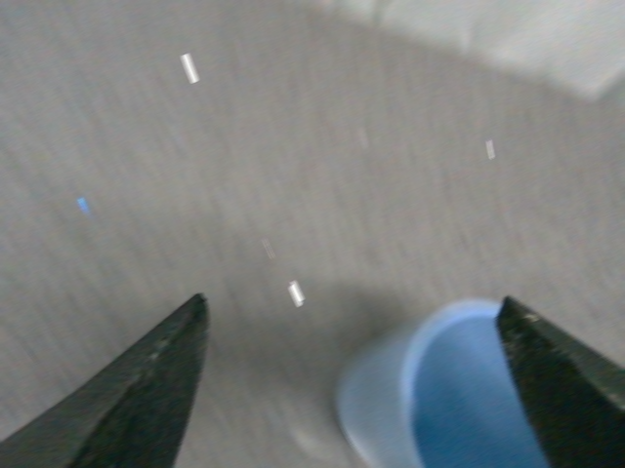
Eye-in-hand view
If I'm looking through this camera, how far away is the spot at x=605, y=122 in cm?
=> around 36.8 cm
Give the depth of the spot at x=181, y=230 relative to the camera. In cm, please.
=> around 21.6 cm
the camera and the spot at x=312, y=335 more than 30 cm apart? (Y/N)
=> N
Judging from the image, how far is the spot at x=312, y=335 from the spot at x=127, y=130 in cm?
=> around 15.9 cm
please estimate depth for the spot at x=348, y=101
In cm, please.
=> around 27.9 cm
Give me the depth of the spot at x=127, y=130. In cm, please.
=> around 22.3 cm
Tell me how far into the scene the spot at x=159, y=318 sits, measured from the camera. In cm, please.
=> around 20.0 cm
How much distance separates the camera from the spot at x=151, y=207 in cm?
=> around 21.5 cm
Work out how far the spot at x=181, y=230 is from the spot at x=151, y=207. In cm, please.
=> around 2.1 cm
